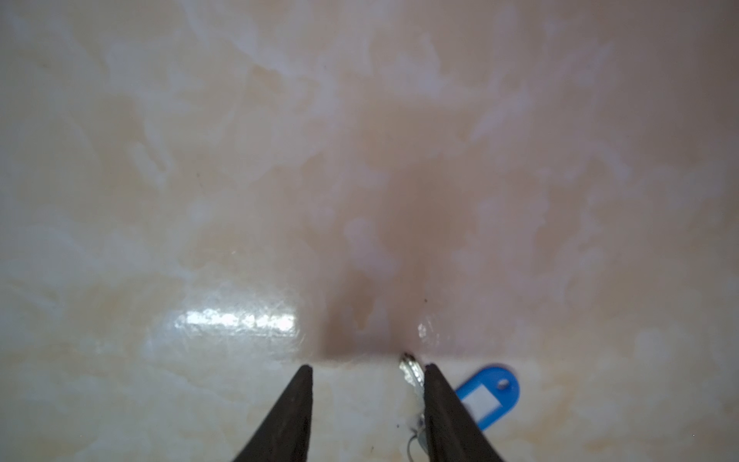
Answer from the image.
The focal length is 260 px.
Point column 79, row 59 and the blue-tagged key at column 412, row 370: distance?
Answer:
15.4 centimetres
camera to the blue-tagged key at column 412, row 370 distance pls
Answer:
11.0 centimetres
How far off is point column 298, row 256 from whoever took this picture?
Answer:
9.7 centimetres
